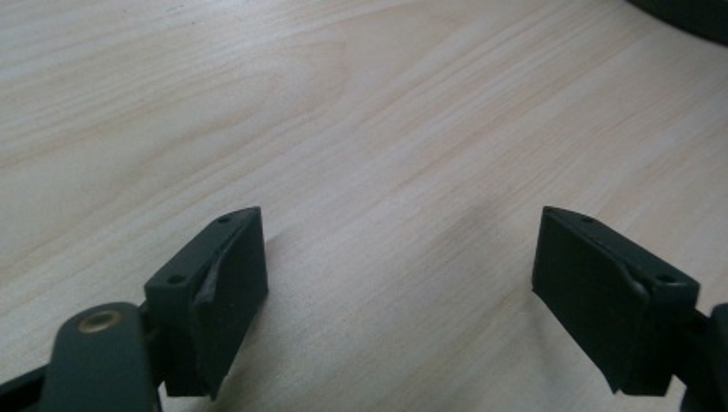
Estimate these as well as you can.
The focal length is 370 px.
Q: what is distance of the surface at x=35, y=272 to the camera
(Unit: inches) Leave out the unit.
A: 3.9
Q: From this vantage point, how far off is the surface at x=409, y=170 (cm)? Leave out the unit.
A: 12.7
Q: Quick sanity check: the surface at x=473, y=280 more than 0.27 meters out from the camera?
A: nope
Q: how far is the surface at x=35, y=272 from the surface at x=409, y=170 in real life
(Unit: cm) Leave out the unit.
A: 11.2
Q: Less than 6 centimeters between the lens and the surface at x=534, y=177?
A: nope
